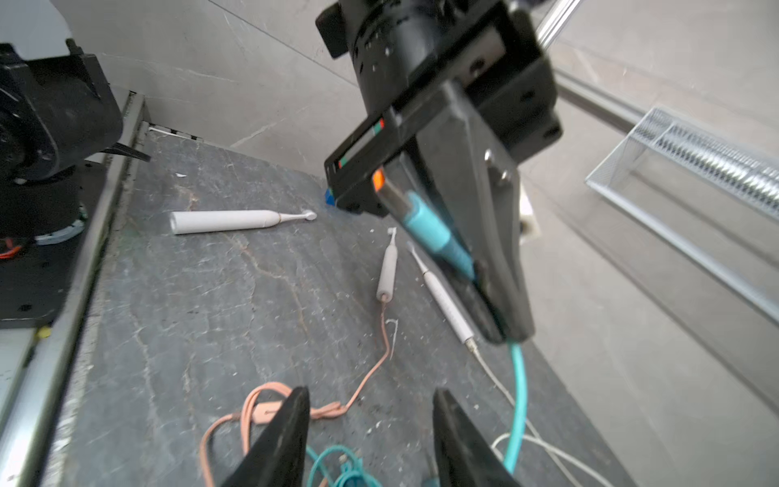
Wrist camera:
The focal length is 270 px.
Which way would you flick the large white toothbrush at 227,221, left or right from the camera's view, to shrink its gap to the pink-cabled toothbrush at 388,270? right
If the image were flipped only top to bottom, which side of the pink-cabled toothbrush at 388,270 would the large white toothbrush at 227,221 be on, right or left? left
